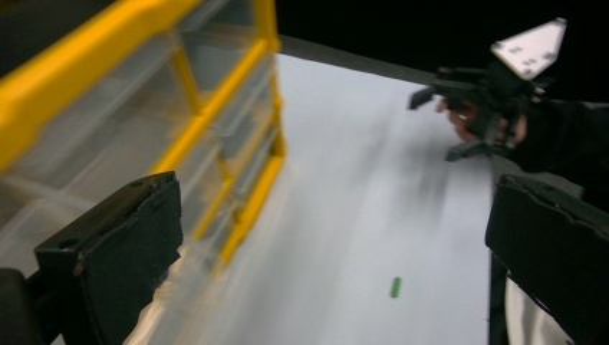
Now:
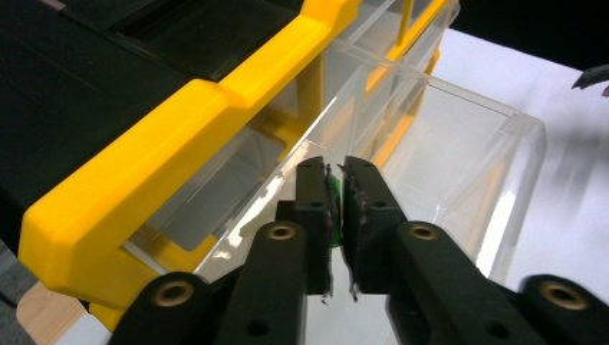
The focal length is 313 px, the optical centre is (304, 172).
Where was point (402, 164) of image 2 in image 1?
[279, 207]
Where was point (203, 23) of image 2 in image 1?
out of view
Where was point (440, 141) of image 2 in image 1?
[313, 176]
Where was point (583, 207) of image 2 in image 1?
[445, 215]
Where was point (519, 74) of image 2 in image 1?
[380, 96]
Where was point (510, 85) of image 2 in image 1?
[373, 108]
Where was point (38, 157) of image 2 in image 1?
out of view
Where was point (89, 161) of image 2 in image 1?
out of view
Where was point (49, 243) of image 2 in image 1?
out of view
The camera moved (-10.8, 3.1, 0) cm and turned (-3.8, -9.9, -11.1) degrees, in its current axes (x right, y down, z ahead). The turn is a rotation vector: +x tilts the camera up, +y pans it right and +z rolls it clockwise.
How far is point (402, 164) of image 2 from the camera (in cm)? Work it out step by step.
Same point in image 1: (279, 207)
Lens distortion: small
With the camera's turn undone = (279, 207) rotated by (3.8, 9.9, 11.1) degrees = (329, 186)
Disparity in x = 329 - 402 = -73 px
Pixels from centre = 329 - 304 = 25 px
Depth = (focal length * move right - pixels from centre * move ahead) / disparity = (313 * (-10.8) - 25 * 0) / (-73) = (-3380.4 - 0) / (-73) = -3380.4 / (-73) = 46.3 cm
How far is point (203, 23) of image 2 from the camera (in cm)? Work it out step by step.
Same point in image 1: out of view, so can't triangulate
Estimated depth ~ 13.5 cm
